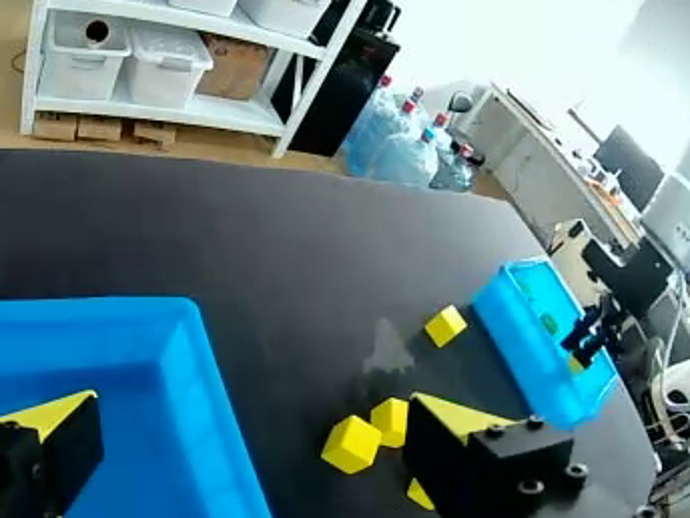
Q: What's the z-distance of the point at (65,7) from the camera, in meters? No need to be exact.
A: 0.91 meters
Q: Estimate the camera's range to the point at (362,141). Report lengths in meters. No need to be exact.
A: 2.04 meters
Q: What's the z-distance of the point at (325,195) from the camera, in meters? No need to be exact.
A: 0.52 meters
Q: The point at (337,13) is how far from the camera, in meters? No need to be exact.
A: 1.51 meters
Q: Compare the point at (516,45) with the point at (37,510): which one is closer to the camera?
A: The point at (37,510)
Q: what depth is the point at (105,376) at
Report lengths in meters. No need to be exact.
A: 0.24 meters
